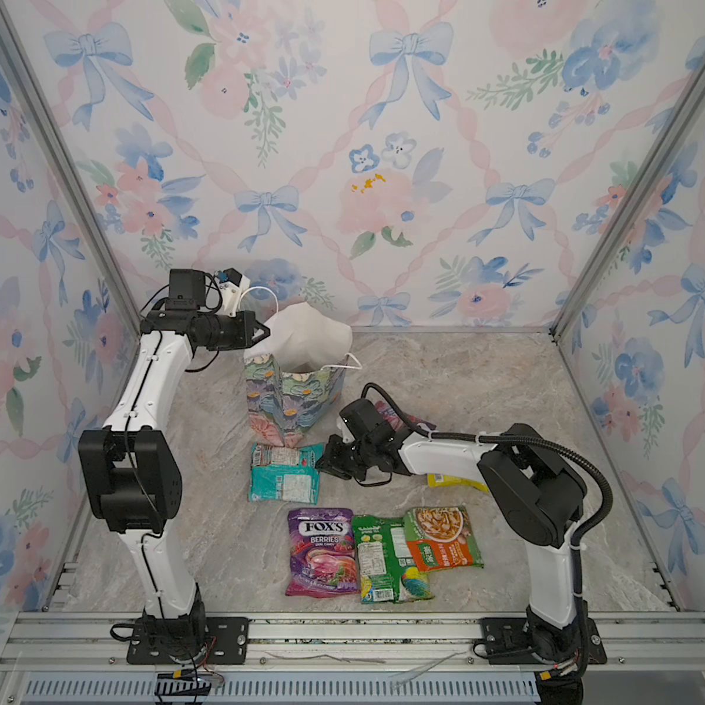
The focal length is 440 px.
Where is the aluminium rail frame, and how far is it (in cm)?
(291, 660), 74.1 cm
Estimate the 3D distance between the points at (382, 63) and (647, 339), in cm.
77.4
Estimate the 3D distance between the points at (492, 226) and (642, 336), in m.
0.406
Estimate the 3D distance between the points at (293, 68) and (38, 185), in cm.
53.2
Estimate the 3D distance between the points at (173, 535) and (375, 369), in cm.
70.9
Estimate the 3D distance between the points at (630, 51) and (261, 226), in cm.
76.0
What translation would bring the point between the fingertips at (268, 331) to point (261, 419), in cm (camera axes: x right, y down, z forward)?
-2.8, 18.8, 9.9
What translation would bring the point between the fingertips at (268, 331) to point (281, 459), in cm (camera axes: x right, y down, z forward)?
2.2, 26.8, 5.8
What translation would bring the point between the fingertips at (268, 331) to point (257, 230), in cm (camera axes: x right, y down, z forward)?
-4.4, -25.4, 15.1
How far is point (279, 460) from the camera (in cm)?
94.0
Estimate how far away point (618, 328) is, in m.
1.030
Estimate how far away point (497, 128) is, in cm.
86.6
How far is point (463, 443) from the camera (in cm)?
61.7
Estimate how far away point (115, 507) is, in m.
0.524
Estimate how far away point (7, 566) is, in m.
0.754
